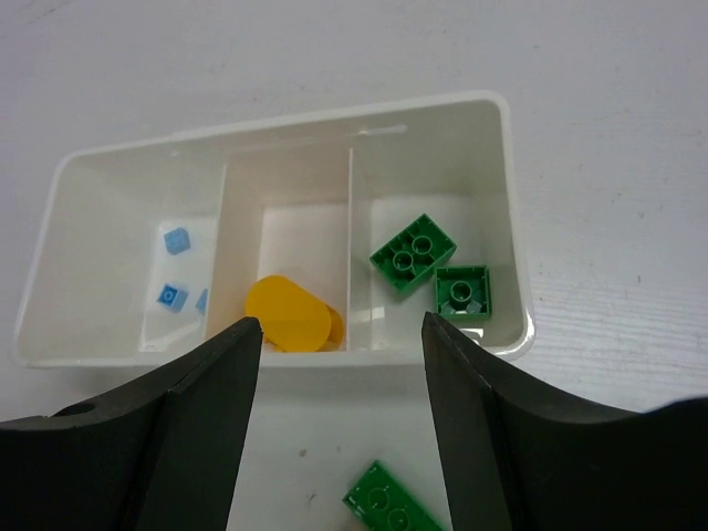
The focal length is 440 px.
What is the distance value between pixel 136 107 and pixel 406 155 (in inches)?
11.80

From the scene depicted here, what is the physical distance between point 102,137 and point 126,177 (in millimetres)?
151

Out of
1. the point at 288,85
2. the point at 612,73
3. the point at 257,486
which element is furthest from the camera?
the point at 288,85

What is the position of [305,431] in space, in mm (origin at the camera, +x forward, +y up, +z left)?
(289, -108, 33)

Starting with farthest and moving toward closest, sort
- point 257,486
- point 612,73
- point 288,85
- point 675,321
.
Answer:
1. point 288,85
2. point 612,73
3. point 257,486
4. point 675,321

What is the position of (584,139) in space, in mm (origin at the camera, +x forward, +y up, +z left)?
(308, 92, -163)

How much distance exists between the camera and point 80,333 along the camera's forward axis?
29.0 cm

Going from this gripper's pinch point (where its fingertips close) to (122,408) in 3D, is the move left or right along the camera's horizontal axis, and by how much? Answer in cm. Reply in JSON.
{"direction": "left", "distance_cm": 3.4}

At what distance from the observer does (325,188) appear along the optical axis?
316mm

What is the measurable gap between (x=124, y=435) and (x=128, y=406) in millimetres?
13

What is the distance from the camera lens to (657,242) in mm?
276

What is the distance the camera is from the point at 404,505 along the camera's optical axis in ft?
0.827

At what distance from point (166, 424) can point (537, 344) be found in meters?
0.247

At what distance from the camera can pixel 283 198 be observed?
1.085 ft

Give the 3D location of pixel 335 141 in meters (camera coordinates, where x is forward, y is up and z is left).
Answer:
(0.265, 0.077, 0.012)

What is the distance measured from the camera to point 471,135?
0.828 ft

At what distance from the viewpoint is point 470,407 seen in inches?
3.42

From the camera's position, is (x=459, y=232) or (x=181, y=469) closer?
(x=181, y=469)

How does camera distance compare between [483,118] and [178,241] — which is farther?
[178,241]

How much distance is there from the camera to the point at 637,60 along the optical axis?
31.9 centimetres

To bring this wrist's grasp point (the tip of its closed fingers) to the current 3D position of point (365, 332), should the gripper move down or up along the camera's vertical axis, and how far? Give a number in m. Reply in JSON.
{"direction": "down", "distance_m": 0.021}

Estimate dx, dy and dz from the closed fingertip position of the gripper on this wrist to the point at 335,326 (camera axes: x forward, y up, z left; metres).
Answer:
(0.131, -0.018, 0.008)

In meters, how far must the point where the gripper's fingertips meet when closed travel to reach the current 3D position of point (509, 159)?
0.127

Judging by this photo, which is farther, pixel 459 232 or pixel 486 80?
pixel 486 80

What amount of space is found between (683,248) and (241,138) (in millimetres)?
283

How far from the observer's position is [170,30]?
17.63 inches
